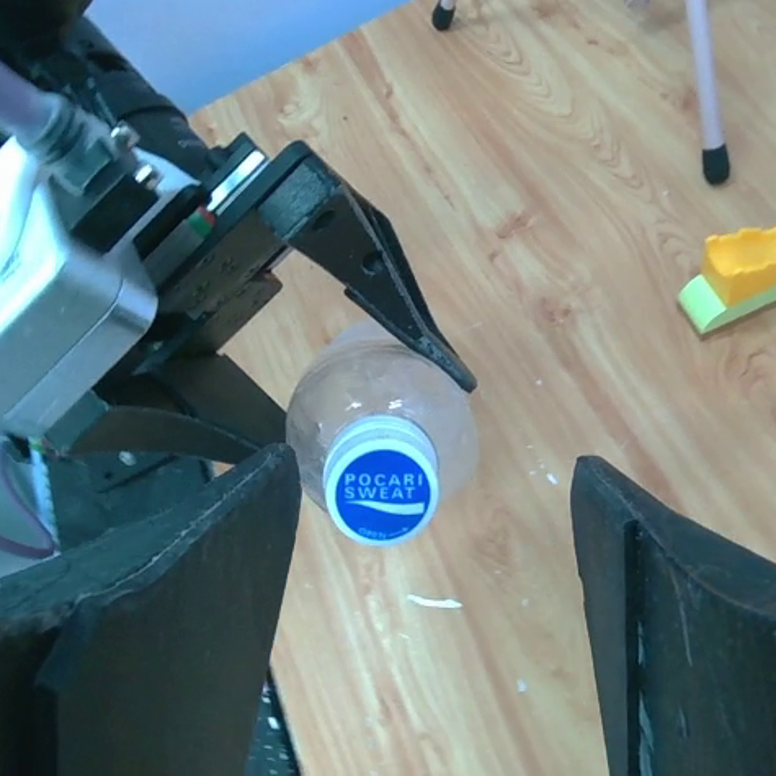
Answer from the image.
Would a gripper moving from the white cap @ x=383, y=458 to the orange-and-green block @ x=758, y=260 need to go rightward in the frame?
Yes.
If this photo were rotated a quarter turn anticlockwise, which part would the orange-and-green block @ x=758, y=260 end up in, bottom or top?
Top.
